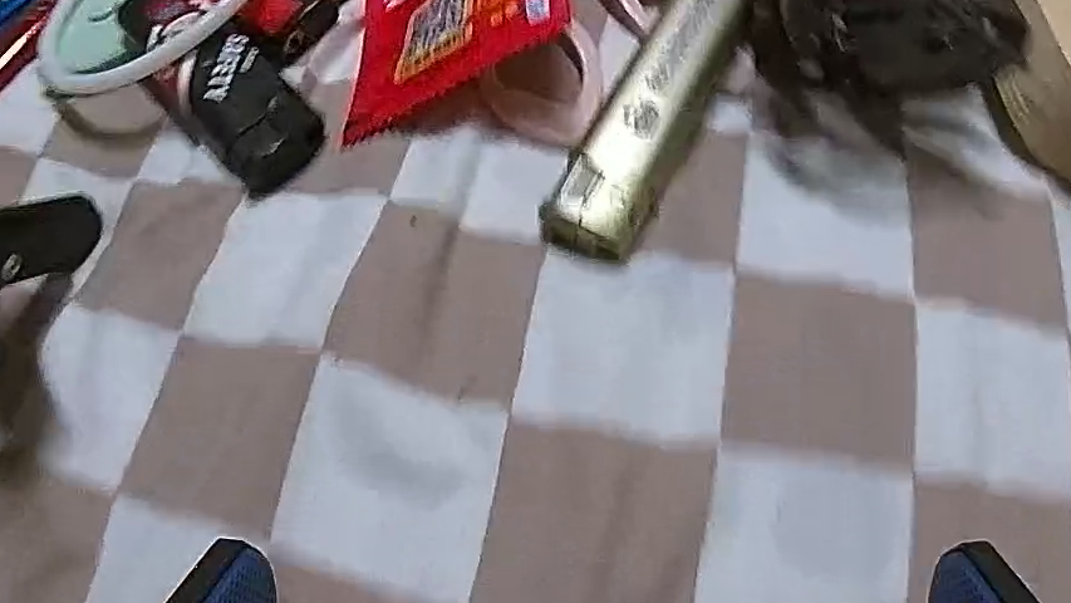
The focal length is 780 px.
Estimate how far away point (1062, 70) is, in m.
0.157
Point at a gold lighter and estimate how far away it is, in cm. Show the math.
Pixel: (644, 132)
Edge pixels: (613, 89), (694, 137)
Apparent size = √((694 − 613)² + (137 − 89)²) = 94 px
Physical size ≈ 2.1 cm
Depth = focal length × physical size ÷ apparent size = 780 × 2.1 ÷ 94 = 17.4 cm
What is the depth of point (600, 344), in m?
0.150
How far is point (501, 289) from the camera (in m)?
0.155
